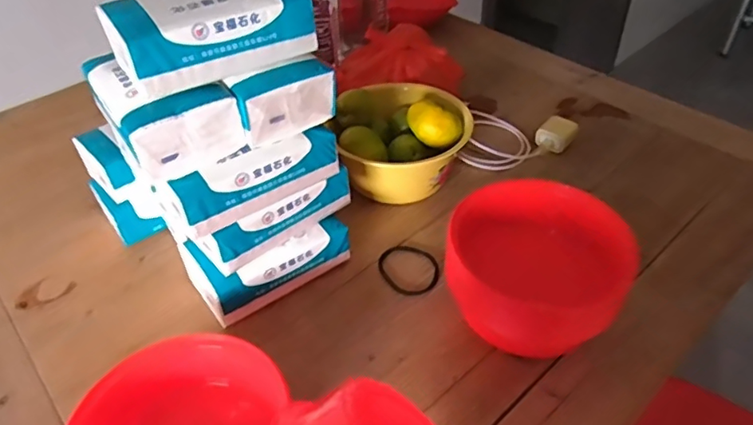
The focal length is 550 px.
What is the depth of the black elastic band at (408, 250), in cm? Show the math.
Opposite edges: (378, 270), (440, 270)
Actual size ≈ 7.0 cm
Apparent size = 440 - 378 = 62 px
Distance = focal length × actual size / apparent size = 550 × 7.0 / 62 = 62.1 cm
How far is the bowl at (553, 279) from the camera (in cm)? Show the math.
Opposite edges: (444, 266), (639, 266)
Actual size ≈ 19.3 cm
Apparent size = 639 - 444 = 195 px
Distance = focal length × actual size / apparent size = 550 × 19.3 / 195 = 54.4 cm
